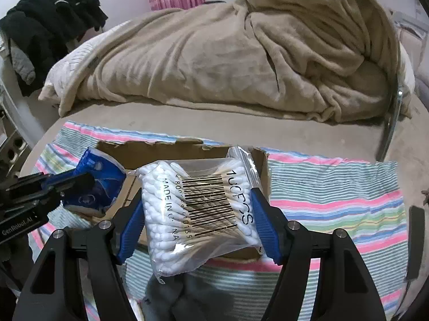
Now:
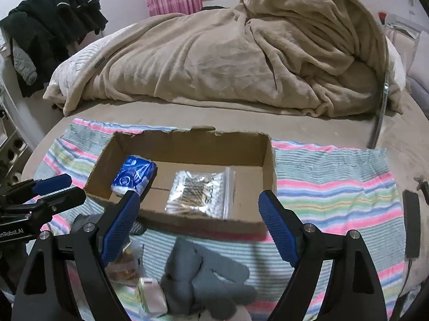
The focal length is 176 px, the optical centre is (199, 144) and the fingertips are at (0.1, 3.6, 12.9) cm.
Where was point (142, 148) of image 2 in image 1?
[128, 158]
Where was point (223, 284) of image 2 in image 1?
[204, 315]
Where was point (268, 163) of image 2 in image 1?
[264, 181]
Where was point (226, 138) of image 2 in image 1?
[216, 152]
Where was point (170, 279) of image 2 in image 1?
[149, 304]
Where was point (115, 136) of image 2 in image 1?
[99, 146]
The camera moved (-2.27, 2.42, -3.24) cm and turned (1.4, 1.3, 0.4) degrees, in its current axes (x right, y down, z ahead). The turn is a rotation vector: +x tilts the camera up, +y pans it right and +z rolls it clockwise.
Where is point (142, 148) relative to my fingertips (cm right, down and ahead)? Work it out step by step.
Match in image 1: (128, 158)
Lens distortion: too large to triangulate
Depth by eye ≈ 29.3 cm
Right of the camera ≈ -9.7 cm
Down from the camera ≈ 0.7 cm
From the fingertips = (right, down, depth) − fingertips = (-9.7, 0.7, 29.3) − (0.1, 3.6, 12.9) = (-9.8, -2.9, 16.4) cm
Would the fingertips close on that exact spot? no
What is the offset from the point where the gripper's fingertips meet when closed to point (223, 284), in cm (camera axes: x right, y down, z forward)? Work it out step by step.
Match in image 1: (204, 315)
Lens distortion: too large to triangulate
Depth by eye ≈ 14.2 cm
Right of the camera ≈ 2.6 cm
Down from the camera ≈ 15.1 cm
From the fingertips = (right, down, depth) − fingertips = (2.6, 15.1, 14.2) − (0.1, 3.6, 12.9) = (2.5, 11.5, 1.3) cm
Would the fingertips close on that exact spot? no
